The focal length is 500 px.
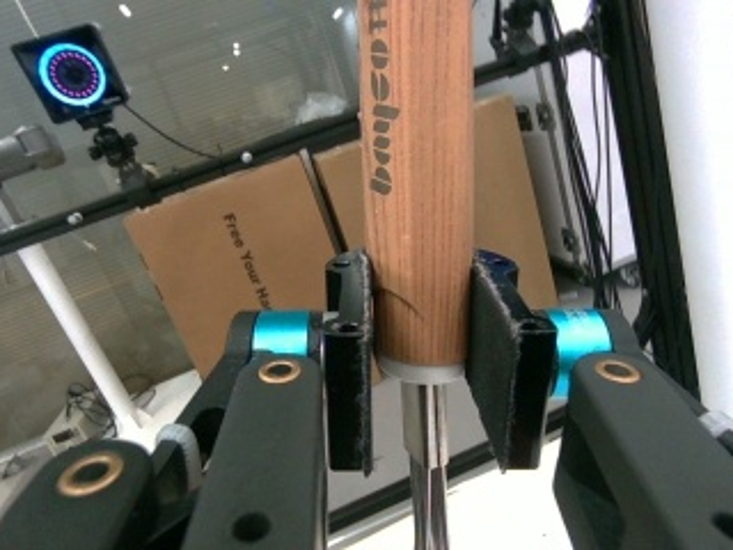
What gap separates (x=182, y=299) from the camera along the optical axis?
172.8 cm

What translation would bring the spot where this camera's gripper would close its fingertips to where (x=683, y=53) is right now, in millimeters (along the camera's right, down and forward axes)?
(76, -66, 20)

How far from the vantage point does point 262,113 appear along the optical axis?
7.895 ft

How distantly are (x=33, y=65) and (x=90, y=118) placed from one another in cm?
10.7

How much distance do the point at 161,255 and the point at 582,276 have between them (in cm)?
164.5

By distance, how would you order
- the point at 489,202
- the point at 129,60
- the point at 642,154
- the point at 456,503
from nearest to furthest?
the point at 456,503 < the point at 642,154 < the point at 489,202 < the point at 129,60

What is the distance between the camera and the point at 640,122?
1.086m

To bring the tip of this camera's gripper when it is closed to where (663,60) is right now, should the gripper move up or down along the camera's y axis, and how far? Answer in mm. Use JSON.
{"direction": "up", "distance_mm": 66}

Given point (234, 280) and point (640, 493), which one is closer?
point (640, 493)

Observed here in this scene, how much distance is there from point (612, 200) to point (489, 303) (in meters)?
1.873

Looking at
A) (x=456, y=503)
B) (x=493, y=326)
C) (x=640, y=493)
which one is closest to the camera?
(x=640, y=493)

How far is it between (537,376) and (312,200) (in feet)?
5.593

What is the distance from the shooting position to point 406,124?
0.289 ft

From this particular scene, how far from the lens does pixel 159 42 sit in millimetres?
2208

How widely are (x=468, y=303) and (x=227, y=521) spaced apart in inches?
2.65

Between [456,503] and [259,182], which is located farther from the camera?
[259,182]

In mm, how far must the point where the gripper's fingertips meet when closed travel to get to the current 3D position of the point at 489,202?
1832

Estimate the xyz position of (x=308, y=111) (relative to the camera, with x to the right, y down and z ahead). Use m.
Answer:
(-0.288, -0.806, 2.446)

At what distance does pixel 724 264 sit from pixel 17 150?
1808mm

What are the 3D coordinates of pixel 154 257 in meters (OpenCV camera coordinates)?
(-0.714, -0.058, 1.673)

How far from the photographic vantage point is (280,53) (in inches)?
93.13

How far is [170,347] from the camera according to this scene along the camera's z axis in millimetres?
2525

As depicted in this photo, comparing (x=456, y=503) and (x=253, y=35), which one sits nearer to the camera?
(x=456, y=503)

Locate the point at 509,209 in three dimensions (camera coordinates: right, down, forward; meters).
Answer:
(0.545, -0.249, 1.896)

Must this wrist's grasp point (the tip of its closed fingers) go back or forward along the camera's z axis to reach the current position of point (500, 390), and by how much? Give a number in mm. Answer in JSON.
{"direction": "back", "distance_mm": 30}

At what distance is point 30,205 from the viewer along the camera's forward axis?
7.199 ft

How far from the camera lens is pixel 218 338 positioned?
179.3 cm
